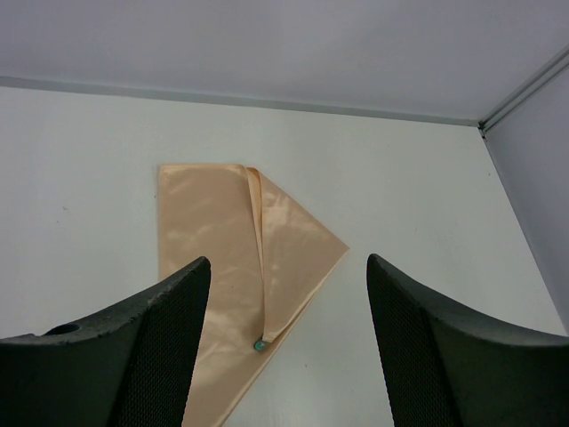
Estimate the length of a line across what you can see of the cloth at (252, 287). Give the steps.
Physical size ≈ 35.0 cm
Edges: (252, 168), (252, 381)
Apparent size = 381 − 168 = 213 px
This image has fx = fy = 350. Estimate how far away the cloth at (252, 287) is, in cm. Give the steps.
Depth = focal length × physical size ÷ apparent size = 350 × 35.0 ÷ 213 = 57.5 cm
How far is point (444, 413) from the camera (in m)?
0.075
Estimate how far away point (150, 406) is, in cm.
8.6
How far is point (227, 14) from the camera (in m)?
0.542
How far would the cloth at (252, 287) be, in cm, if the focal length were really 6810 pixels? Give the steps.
Depth = focal length × physical size ÷ apparent size = 6810 × 35.0 ÷ 213 = 1119.0 cm
